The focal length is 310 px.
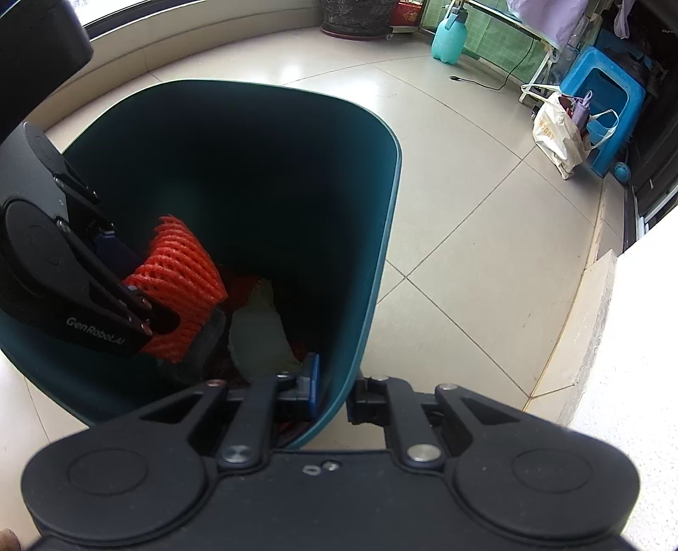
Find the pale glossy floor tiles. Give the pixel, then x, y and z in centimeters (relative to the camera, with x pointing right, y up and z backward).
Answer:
[445, 178], at (23.2, 23.4, -58.5)

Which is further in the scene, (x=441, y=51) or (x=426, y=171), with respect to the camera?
(x=441, y=51)

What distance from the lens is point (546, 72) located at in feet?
2.498

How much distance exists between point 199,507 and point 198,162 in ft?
0.864

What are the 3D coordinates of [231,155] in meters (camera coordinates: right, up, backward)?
(-0.084, 0.113, -0.231)

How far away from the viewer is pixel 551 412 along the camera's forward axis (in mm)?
305

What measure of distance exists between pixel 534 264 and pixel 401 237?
28.4 cm

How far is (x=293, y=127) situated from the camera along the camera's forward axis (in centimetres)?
19.8

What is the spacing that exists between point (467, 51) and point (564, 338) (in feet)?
4.419

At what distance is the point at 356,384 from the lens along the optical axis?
10.2 cm

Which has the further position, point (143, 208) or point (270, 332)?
point (270, 332)

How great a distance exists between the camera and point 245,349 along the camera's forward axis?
0.334 metres

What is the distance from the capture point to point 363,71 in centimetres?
79.0

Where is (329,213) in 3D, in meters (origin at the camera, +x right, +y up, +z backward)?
(-0.003, 0.063, -0.242)

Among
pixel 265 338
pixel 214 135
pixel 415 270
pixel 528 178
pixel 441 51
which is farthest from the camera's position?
pixel 441 51

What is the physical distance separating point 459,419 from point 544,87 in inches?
52.43

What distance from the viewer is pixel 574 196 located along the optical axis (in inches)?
26.16

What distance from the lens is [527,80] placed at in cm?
90.3
